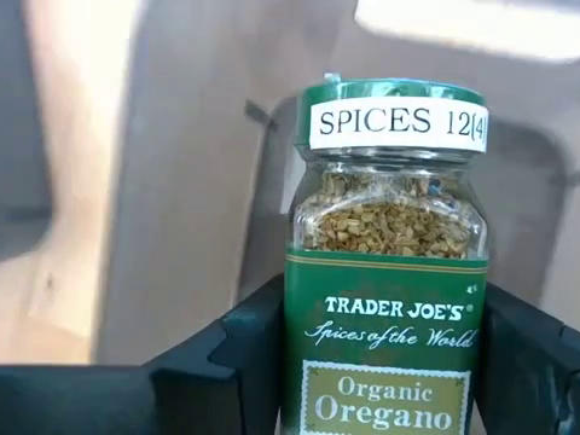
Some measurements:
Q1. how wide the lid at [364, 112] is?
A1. 0.012 m

